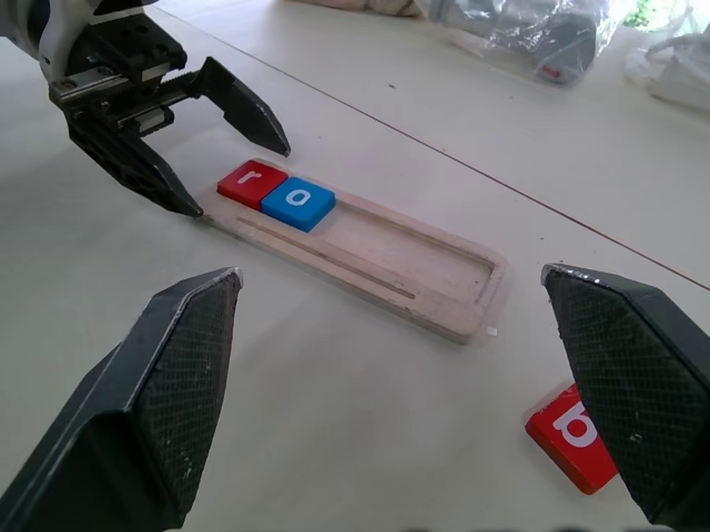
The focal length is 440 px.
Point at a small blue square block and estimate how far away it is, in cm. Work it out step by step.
Location: (296, 202)
Endpoints: (273, 191), (325, 214)
Size in pixels = √((325 − 273)² + (214 − 191)²) = 57 px
Actual size ≈ 3.2 cm
Distance = focal length × actual size / size in pixels = 440 × 3.2 / 57 = 24.7 cm
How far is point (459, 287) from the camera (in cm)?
20.9
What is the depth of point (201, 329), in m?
0.078
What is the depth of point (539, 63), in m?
0.389
